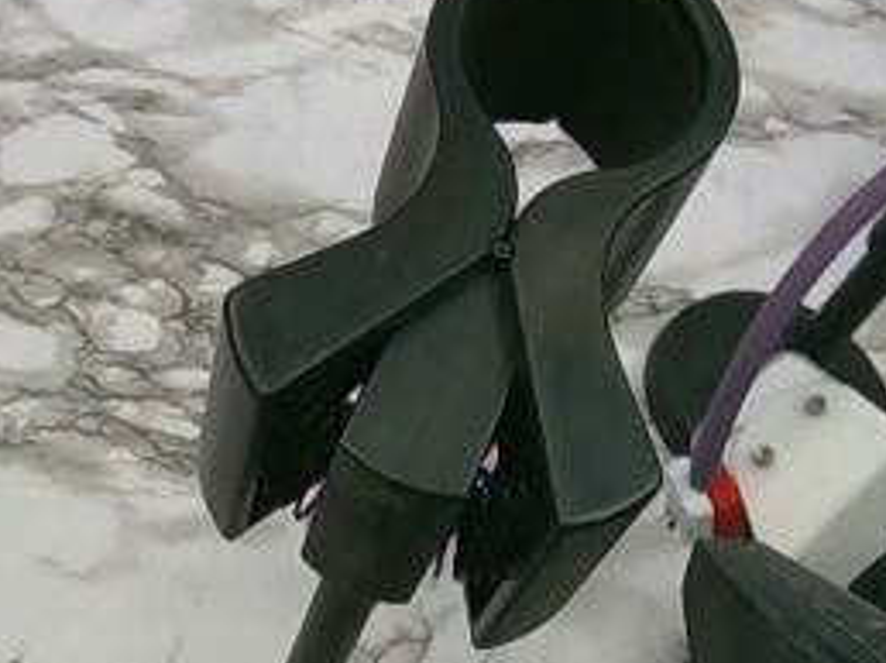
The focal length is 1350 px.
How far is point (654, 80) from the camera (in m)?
0.200
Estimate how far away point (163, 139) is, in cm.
59.6
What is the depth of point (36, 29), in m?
0.617
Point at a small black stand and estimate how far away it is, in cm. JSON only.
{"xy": [417, 389], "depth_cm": 15.4}
